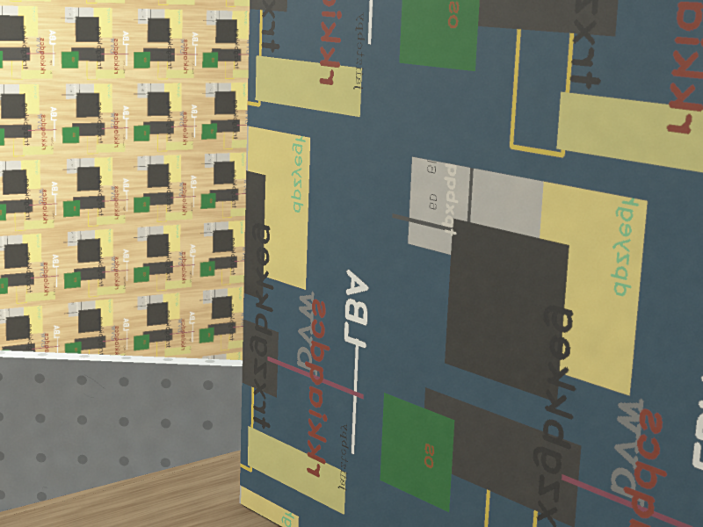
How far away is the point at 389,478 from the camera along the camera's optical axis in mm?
360

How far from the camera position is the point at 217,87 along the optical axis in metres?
2.860

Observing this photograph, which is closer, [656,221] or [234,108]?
[656,221]

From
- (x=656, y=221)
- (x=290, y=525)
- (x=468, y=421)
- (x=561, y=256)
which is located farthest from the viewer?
(x=290, y=525)

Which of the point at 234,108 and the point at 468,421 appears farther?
the point at 234,108

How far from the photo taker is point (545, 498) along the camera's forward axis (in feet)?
1.038

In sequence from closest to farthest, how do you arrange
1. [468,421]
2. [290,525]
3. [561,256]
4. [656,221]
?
[656,221] → [561,256] → [468,421] → [290,525]

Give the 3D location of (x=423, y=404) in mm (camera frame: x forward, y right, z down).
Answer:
(346, 20, 38)

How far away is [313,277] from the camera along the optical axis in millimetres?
376

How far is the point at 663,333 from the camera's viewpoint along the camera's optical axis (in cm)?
28.4

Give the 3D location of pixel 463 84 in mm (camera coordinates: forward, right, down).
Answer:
(321, 28, -45)

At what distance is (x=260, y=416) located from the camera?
405 mm

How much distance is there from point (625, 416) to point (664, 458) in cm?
1.3

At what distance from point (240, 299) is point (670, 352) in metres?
2.741

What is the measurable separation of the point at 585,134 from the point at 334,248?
98 mm

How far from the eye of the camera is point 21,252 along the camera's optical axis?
2.721 m

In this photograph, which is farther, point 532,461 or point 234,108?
point 234,108

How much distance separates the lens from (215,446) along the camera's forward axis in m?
1.264

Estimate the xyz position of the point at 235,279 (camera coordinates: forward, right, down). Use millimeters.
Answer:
(2986, -272, 38)

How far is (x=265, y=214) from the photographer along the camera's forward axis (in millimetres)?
390

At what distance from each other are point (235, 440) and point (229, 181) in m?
1.710

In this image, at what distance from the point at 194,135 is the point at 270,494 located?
8.204 feet

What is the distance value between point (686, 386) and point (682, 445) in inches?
0.54
